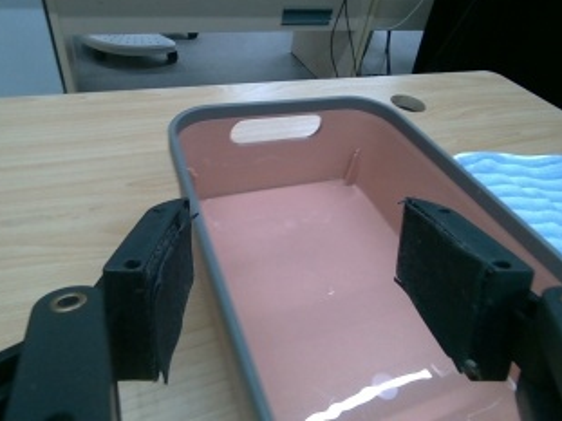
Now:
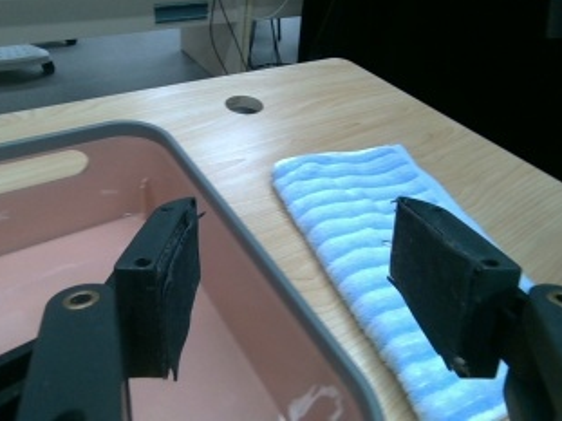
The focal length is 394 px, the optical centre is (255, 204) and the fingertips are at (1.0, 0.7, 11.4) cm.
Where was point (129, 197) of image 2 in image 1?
[336, 164]
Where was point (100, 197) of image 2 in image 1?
[316, 160]
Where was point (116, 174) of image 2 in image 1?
[336, 141]
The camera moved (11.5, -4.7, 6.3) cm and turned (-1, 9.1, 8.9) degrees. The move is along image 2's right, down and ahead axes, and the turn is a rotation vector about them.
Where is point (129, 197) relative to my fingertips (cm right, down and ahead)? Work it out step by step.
Match in image 1: (336, 164)
Lens distortion: small
Corrected for the turn = (336, 164) rotated by (1, -9.1, -8.9) degrees = (265, 151)
Disparity in x = 265 - 129 = 136 px
Pixels from centre = 265 - 255 = 10 px
Depth = (focal length * move right - pixels from centre * move ahead) / disparity = (394 * 11.5 - 10 * 6.3) / 136 = (4531 - 63) / 136 = 4468 / 136 = 32.9 cm
Right of the camera = (x - centre x) * depth / focal length = (129 - 255) * 32.9 / 394 = -10.5 cm
Down from the camera = (y - centre y) * depth / focal length = (197 - 204) * 32.9 / 394 = -0.6 cm
Offset = (right, down, depth) - fingertips = (-10.5, -0.6, 32.9) - (1.0, 0.7, 11.4) = (-11.5, -1.3, 21.5) cm
Between the fingers? no
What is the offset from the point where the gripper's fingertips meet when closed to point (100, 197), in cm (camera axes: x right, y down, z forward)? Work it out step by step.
Match in image 1: (316, 160)
Lens distortion: small
Corrected for the turn = (316, 160) rotated by (1, -9.1, -8.9) degrees = (245, 150)
Disparity in x = 245 - 100 = 145 px
Pixels from centre = 245 - 255 = -10 px
Depth = (focal length * move right - pixels from centre * move ahead) / disparity = (394 * 11.5 - (-10) * 6.3) / 145 = (4531 - (-63)) / 145 = 4594 / 145 = 31.7 cm
Right of the camera = (x - centre x) * depth / focal length = (100 - 255) * 31.7 / 394 = -12.5 cm
Down from the camera = (y - centre y) * depth / focal length = (197 - 204) * 31.7 / 394 = -0.6 cm
Offset = (right, down, depth) - fingertips = (-12.5, -0.6, 31.7) - (1.0, 0.7, 11.4) = (-13.5, -1.3, 20.3) cm
Between the fingers? no
